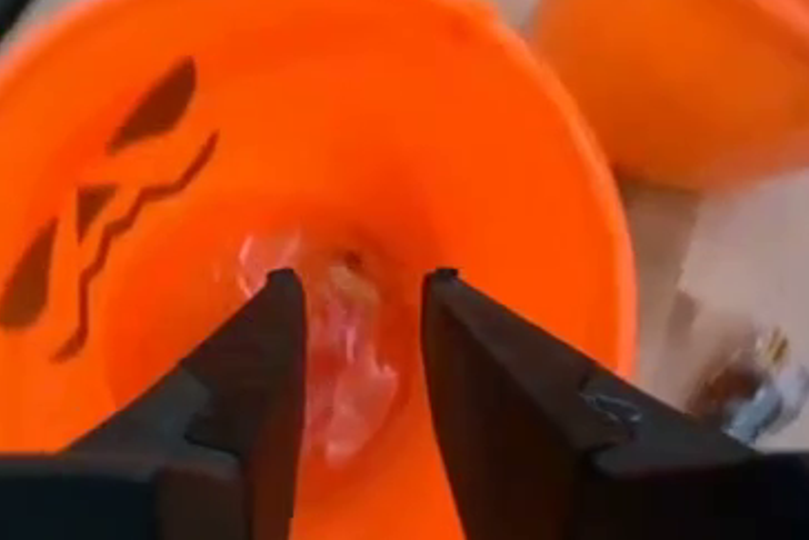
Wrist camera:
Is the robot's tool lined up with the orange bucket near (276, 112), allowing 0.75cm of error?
No
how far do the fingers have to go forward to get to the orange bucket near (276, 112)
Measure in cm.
Approx. 12.0cm
